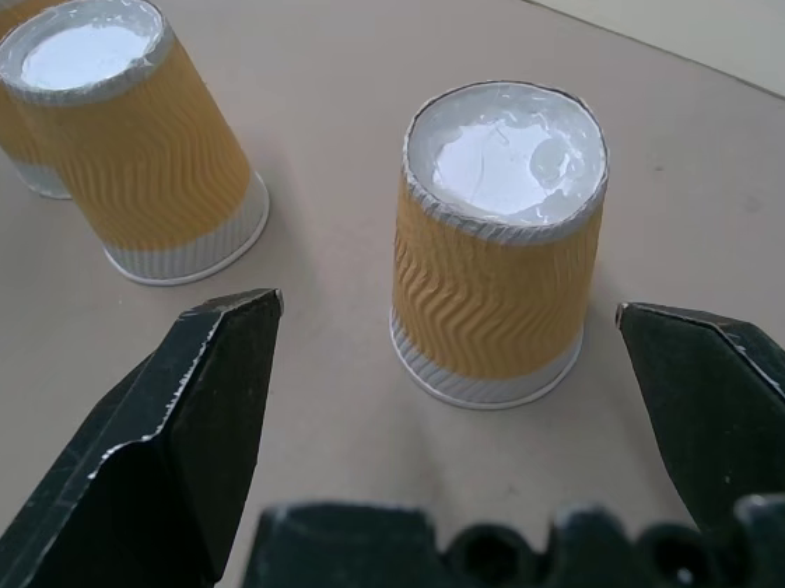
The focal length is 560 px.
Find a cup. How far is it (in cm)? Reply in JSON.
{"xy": [505, 170], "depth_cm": 13.4}
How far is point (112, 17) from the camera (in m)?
0.184
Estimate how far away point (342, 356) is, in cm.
19.8
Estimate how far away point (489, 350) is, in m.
0.157
